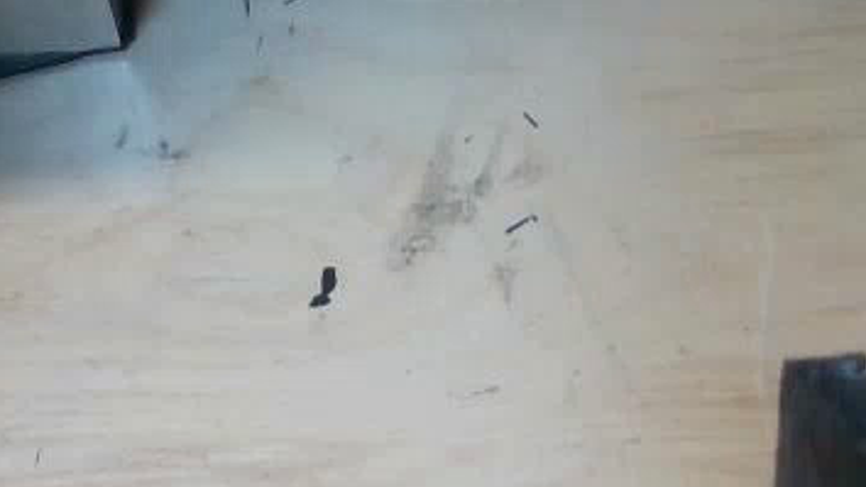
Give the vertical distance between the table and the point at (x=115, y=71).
It's 0 mm up.
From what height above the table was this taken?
The camera is at 330 mm.
